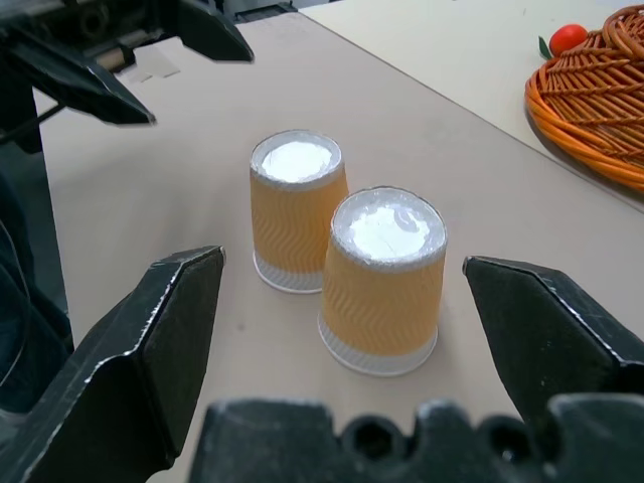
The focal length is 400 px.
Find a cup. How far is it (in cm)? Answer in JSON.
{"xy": [387, 244], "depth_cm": 18.3}
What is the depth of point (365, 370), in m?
0.221
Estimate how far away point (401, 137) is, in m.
0.382
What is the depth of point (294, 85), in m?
0.468
